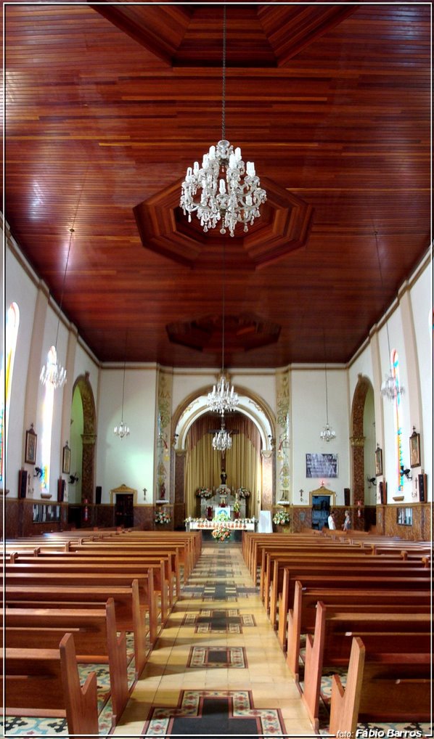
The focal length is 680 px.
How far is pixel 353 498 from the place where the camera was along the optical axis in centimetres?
2277

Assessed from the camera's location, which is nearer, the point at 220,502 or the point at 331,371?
the point at 331,371

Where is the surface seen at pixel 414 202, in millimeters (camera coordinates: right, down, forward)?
(3513, -2958, 12164)

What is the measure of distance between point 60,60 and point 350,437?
17154 millimetres

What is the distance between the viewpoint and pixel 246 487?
111 ft

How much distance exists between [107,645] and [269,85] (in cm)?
736

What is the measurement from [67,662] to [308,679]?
202 centimetres

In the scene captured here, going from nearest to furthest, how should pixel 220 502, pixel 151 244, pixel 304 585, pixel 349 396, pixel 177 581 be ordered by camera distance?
pixel 304 585 < pixel 177 581 < pixel 151 244 < pixel 349 396 < pixel 220 502

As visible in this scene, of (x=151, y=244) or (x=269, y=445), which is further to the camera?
(x=269, y=445)

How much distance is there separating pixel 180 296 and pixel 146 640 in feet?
38.2

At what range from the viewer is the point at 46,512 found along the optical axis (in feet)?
57.2

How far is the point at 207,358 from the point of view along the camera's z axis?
2398 centimetres

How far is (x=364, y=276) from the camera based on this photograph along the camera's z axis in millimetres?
15742

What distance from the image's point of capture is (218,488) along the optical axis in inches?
1336

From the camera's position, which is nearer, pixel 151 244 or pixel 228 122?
pixel 228 122

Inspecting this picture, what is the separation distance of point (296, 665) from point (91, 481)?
18.7 m

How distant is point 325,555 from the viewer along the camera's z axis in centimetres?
839

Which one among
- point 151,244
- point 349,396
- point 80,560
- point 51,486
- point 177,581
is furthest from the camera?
point 349,396

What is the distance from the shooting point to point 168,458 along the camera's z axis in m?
25.0

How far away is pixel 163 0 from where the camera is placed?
25.5ft

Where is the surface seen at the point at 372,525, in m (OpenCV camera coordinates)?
(5.09, 5.12, 22.41)

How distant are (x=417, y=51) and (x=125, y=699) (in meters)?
7.73

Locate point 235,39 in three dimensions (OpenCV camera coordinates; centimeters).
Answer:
(22, -401, 832)
